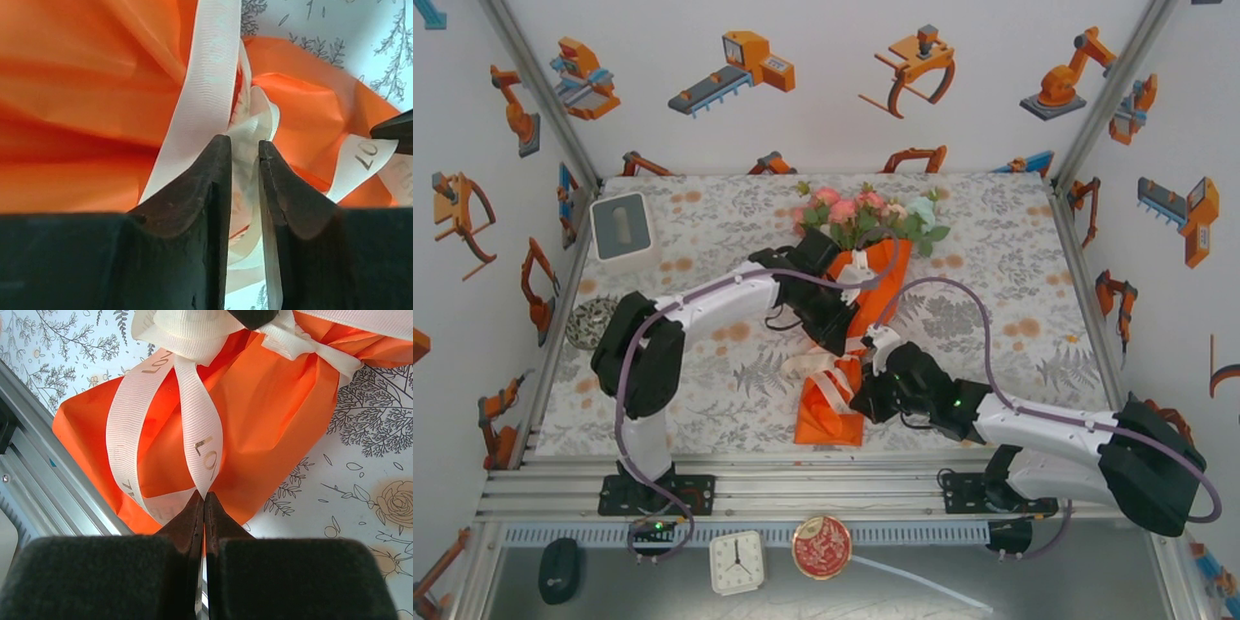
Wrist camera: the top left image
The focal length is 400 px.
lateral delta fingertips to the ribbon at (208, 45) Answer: left 1.3 cm
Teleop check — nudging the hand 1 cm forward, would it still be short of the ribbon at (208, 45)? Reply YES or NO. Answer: YES
